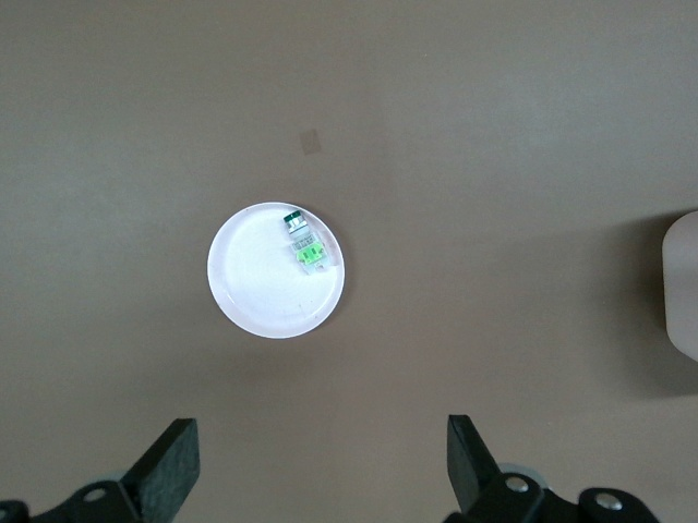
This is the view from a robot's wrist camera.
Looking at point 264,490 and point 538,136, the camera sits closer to point 538,136.
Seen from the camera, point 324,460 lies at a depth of 0.623 m.
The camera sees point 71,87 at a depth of 0.556 m.
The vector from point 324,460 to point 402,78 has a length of 0.544 m.
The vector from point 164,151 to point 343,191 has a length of 0.246 m.
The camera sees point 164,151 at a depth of 0.564 m.
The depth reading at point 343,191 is 0.561 m.
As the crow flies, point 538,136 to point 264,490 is 0.636 m.
